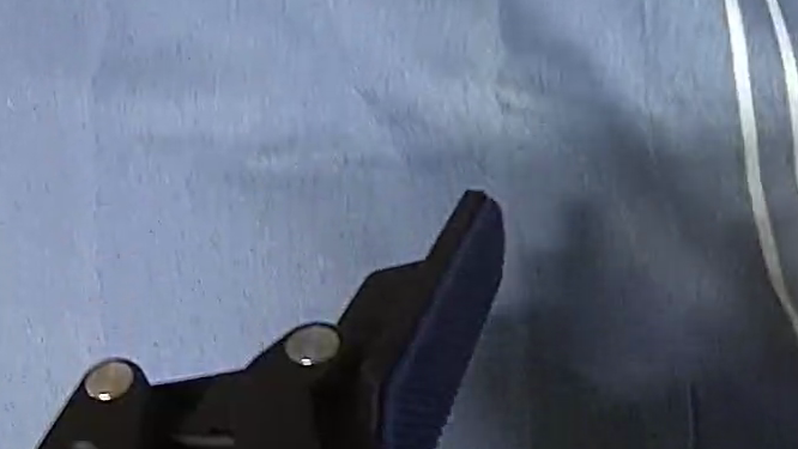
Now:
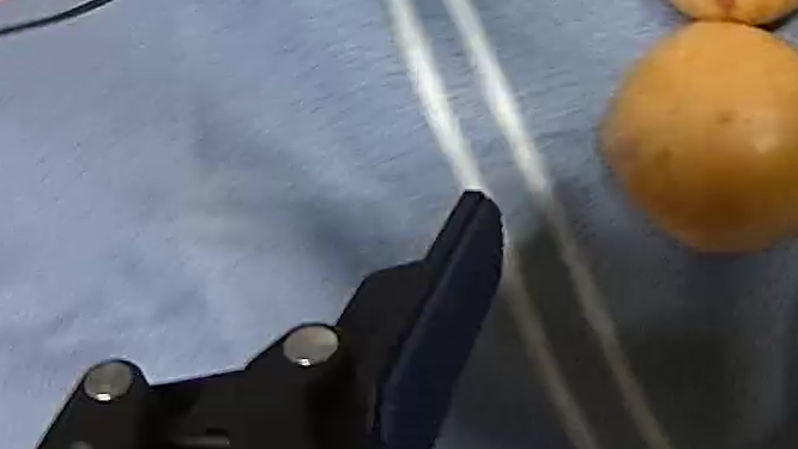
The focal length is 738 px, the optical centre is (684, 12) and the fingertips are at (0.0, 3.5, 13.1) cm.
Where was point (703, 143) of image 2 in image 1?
out of view
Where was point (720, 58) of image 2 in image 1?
out of view
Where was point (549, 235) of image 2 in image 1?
[796, 183]
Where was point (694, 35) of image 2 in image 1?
out of view
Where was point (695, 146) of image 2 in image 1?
out of view
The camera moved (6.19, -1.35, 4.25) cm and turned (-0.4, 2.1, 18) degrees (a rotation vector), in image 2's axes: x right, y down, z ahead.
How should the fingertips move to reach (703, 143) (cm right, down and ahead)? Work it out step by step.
Same point in image 1: out of view, so can't triangulate
Depth by eye ≈ 12.4 cm
Right of the camera = (x − centre x) × depth / focal length = (703 − 684) × 12.4 / 738 = 0.3 cm
Down from the camera = (y − centre y) × depth / focal length = (143 − 12) × 12.4 / 738 = 2.2 cm
Offset = (right, down, depth) − fingertips = (0.3, 2.2, 12.4) − (0.0, 3.5, 13.1) = (0.3, -1.3, -0.7) cm
If I closed now, would that point be between the fingertips? maybe
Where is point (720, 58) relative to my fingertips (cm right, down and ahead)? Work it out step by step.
Same point in image 1: out of view, so can't triangulate
Depth by eye ≈ 13.2 cm
Right of the camera = (x − centre x) × depth / focal length = (720 − 684) × 13.2 / 738 = 0.6 cm
Down from the camera = (y − centre y) × depth / focal length = (58 − 12) × 13.2 / 738 = 0.8 cm
Offset = (right, down, depth) − fingertips = (0.6, 0.8, 13.2) − (0.0, 3.5, 13.1) = (0.6, -2.7, 0.1) cm
If I closed now, would that point be between the fingertips? no
